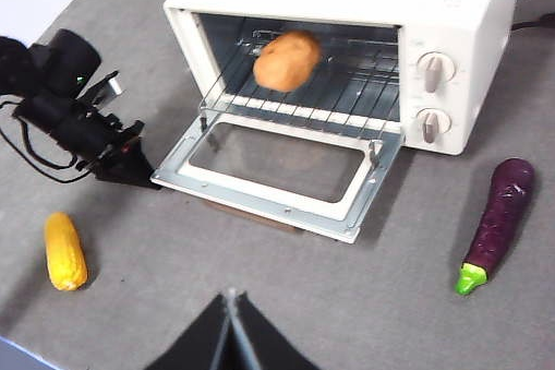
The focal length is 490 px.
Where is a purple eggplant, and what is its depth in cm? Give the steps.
Location: (499, 217)
Edge pixels: (477, 287), (521, 160)
Size in the image = √((521 − 477)² + (287 − 160)²) = 134 px
Physical size ≈ 15.0 cm
Distance from the camera = focal length × physical size / size in the image = 490 × 15.0 / 134 = 54.9 cm
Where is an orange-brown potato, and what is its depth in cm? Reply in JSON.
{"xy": [287, 61], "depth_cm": 59.3}
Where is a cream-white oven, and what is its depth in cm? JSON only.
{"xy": [443, 4], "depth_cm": 45.6}
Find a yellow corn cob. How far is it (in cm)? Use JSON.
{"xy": [64, 251], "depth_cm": 64.3}
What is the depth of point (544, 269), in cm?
50.3
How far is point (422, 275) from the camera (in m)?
0.53
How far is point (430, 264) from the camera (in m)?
0.54
